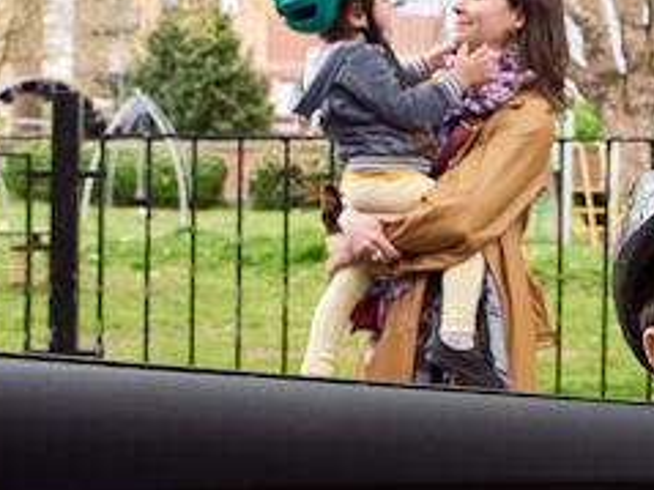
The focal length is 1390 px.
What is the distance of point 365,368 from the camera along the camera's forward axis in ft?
14.0

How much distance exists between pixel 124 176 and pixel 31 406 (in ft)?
27.4

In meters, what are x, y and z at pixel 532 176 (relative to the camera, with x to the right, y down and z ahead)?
(0.62, -0.21, 4.16)

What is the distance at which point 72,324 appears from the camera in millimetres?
6227

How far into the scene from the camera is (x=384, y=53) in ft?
14.2

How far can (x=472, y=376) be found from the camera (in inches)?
163

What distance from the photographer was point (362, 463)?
4.84 ft

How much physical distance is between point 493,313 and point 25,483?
2.70m

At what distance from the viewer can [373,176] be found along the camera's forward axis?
433 cm

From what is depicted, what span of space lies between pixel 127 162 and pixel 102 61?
30.0 m

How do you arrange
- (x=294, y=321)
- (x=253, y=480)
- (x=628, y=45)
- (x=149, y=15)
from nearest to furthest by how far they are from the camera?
(x=253, y=480) < (x=294, y=321) < (x=628, y=45) < (x=149, y=15)

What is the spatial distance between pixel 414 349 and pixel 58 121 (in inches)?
105

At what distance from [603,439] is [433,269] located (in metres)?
2.69

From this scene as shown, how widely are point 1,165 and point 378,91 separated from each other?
149 inches

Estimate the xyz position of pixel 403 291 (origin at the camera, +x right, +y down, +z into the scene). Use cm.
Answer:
(23, 14, 416)

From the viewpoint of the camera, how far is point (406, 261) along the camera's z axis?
4.16 m

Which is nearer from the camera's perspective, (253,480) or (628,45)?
(253,480)

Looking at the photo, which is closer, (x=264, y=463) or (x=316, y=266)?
(x=264, y=463)

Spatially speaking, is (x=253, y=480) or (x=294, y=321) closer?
(x=253, y=480)

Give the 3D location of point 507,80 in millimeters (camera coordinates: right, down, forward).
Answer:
(545, -498, 4179)

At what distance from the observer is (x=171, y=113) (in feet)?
124

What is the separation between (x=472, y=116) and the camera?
4.22 metres

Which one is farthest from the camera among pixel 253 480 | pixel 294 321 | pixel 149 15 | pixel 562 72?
pixel 149 15
